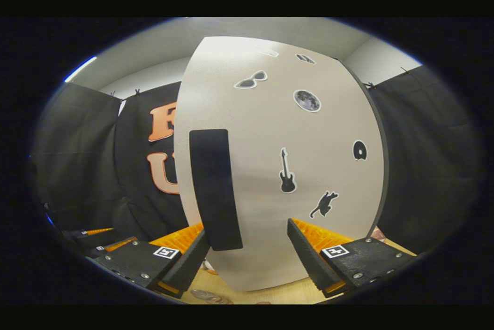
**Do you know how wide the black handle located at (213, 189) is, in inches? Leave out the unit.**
1.3

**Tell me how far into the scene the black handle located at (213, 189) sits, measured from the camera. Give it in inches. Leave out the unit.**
4.6

